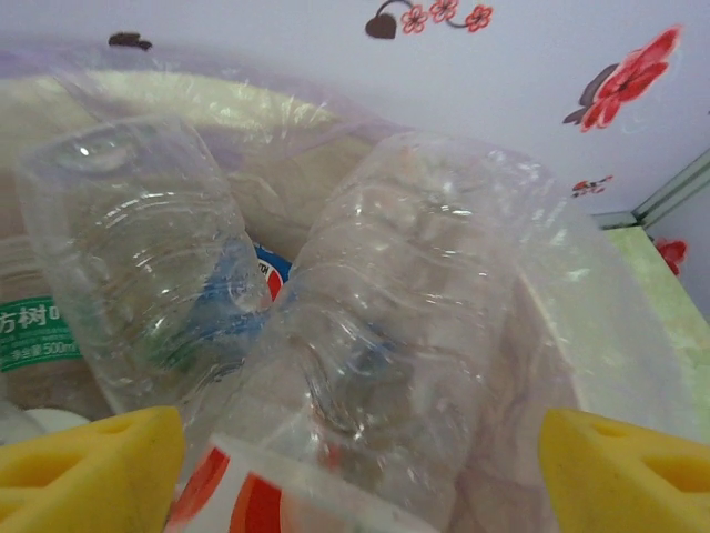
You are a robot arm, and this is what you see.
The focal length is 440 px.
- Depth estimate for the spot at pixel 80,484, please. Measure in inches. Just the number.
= 2.5
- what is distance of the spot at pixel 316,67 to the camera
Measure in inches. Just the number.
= 12.8
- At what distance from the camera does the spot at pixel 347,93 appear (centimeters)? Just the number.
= 35.4
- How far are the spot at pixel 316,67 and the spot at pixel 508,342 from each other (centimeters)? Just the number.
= 25.2
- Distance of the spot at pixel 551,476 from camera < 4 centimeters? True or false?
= False.
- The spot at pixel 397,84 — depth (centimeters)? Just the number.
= 36.1
